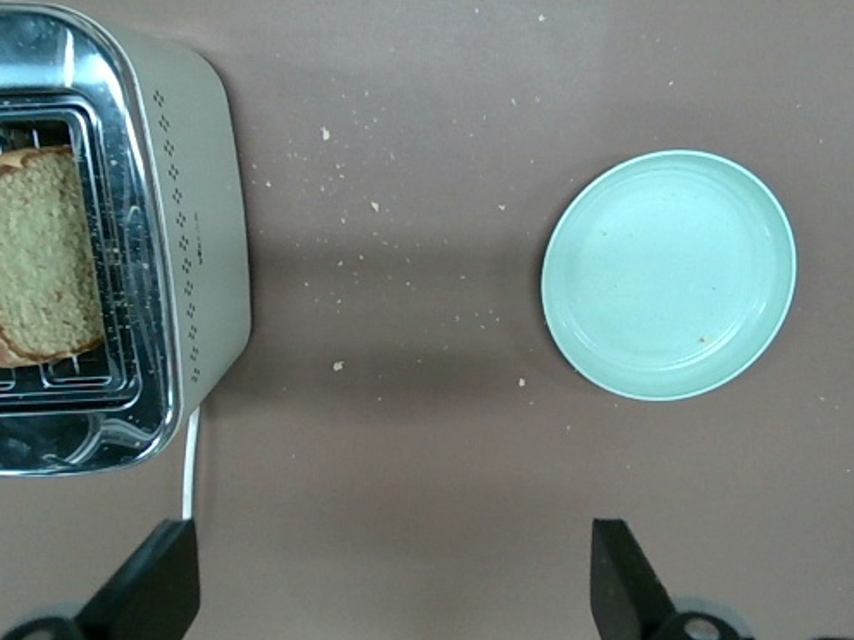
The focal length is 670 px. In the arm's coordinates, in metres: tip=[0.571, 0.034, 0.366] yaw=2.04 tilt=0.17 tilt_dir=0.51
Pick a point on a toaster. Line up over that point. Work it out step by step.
Toaster: pixel (195, 203)
Spot straight below the gripper: (422, 240)
Error right in the image ~ -0.132 m
Error up in the image ~ 0.049 m
Image right, in the arm's axes = (cos(yaw), sin(yaw)) = (cos(2.04), sin(2.04)) = (-0.452, 0.892)
Image up, in the arm's axes = (-sin(yaw), cos(yaw)) = (-0.892, -0.452)
Move = error right * image right + error up * image up = -0.132 * (-0.452, 0.892) + 0.049 * (-0.892, -0.452) = (0.016, -0.140) m
Target = tip + move = (0.571, 0.034) + (0.016, -0.140) = (0.587, -0.106) m
Length of the move = sqrt(0.016**2 + (-0.140)**2) = 0.141 m
Lined up before moving (within 0.02 m)? 0.141 >= 0.02, so no
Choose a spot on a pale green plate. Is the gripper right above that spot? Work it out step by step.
Pale green plate: pixel (668, 276)
Spot straight below the gripper: (422, 240)
Error right in the image ~ 0.197 m
Error up in the image ~ -0.032 m
Image right, in the arm's axes = (cos(yaw), sin(yaw)) = (cos(2.04), sin(2.04)) = (-0.452, 0.892)
Image up, in the arm's axes = (-sin(yaw), cos(yaw)) = (-0.892, -0.452)
Move = error right * image right + error up * image up = 0.197 * (-0.452, 0.892) + (-0.032) * (-0.892, -0.452) = (-0.061, 0.190) m
Target = tip + move = (0.571, 0.034) + (-0.061, 0.190) = (0.510, 0.224) m
Length of the move = sqrt((-0.061)**2 + 0.190**2) = 0.200 m
Lined up (within 0.02 m)? 0.200 >= 0.02, so no
